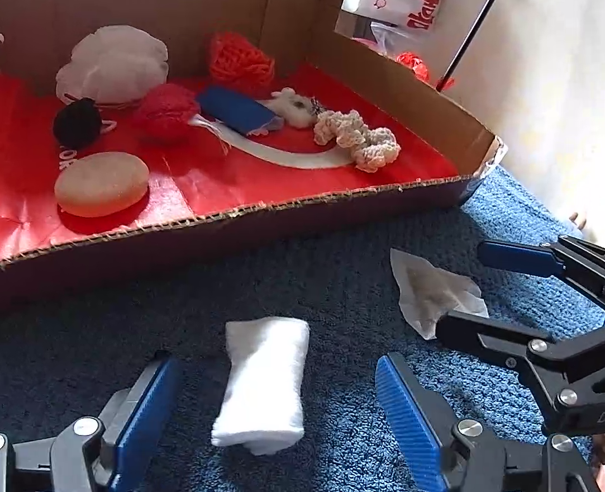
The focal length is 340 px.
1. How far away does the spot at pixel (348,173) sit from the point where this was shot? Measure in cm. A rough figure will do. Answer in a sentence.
Seen from the camera, the spot at pixel (348,173) lies at a depth of 25 cm.
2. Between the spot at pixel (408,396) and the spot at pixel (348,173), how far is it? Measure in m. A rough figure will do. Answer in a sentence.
The actual distance between the spot at pixel (348,173) and the spot at pixel (408,396) is close to 0.19 m.
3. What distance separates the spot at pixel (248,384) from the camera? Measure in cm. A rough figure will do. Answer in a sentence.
Seen from the camera, the spot at pixel (248,384) lies at a depth of 10 cm.
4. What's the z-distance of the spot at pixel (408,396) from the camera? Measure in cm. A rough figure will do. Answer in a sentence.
Along the camera's viewing axis, the spot at pixel (408,396) is 9 cm out.
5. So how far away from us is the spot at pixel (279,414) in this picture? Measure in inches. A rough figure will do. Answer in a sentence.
The distance from the camera to the spot at pixel (279,414) is 4 in.
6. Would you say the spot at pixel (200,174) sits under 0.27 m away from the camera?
Yes.
